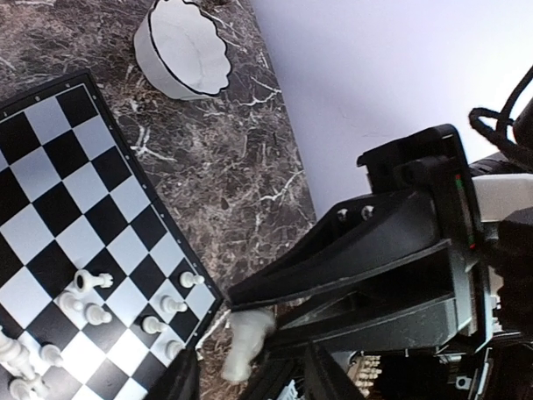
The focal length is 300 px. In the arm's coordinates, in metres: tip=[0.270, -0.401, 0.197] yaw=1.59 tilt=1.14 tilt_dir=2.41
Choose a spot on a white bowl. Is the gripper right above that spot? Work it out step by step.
White bowl: at (181, 57)
Going straight down, the gripper lands at: (252, 360)
Offset right in the picture ≈ 0.095 m, ignoring height (the point only appears left of the landing spot because of the viewpoint)
Offset up in the picture ≈ 0.306 m
Picture right, in the arm's axes = (cos(yaw), sin(yaw)) = (cos(1.59), sin(1.59)) = (-0.019, 1.000)
Picture up, in the arm's axes = (-sin(yaw), cos(yaw)) = (-1.000, -0.019)
Move = offset right × picture right + offset up × picture up = 0.095 × (-0.019, 1.000) + 0.306 × (-1.000, -0.019) = (-0.308, 0.089) m
Target = tip + move = (0.270, -0.401) + (-0.308, 0.089) = (-0.038, -0.312) m
Distance to move = √((-0.308)² + 0.089²) = 0.321 m
Lined up (within 0.02 m)? 0.321 ≥ 0.02, so no
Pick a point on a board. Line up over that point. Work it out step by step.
Board: at (66, 202)
Going straight down, the gripper lands at: (252, 360)
Offset right in the picture ≈ -0.007 m
Offset up in the picture ≈ 0.086 m
Picture right, in the arm's axes = (cos(yaw), sin(yaw)) = (cos(1.59), sin(1.59)) = (-0.019, 1.000)
Picture up, in the arm's axes = (-sin(yaw), cos(yaw)) = (-1.000, -0.019)
Move = offset right × picture right + offset up × picture up = -0.007 × (-0.019, 1.000) + 0.086 × (-1.000, -0.019) = (-0.086, -0.009) m
Target = tip + move = (0.270, -0.401) + (-0.086, -0.009) = (0.184, -0.410) m
Distance to move = √((-0.086)² + (-0.009)²) = 0.086 m
Already lined up (within 0.02 m)? 0.086 ≥ 0.02, so no
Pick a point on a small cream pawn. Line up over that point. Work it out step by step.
Small cream pawn: at (152, 326)
Going straight down, the gripper lands at: (252, 360)
Offset right in the picture ≈ 0.080 m, ignoring height (the point only appears left of the landing spot because of the viewpoint)
Offset up in the picture ≈ -0.008 m, ignoring height (the point only appears above the landing spot because of the viewpoint)
Picture right, in the arm's axes = (cos(yaw), sin(yaw)) = (cos(1.59), sin(1.59)) = (-0.019, 1.000)
Picture up, in the arm's axes = (-sin(yaw), cos(yaw)) = (-1.000, -0.019)
Move = offset right × picture right + offset up × picture up = 0.080 × (-0.019, 1.000) + (-0.008) × (-1.000, -0.019) = (0.006, 0.080) m
Target = tip + move = (0.270, -0.401) + (0.006, 0.080) = (0.276, -0.321) m
Distance to move = √(0.006² + 0.080²) = 0.080 m
Already lined up (within 0.02 m)? 0.080 ≥ 0.02, so no
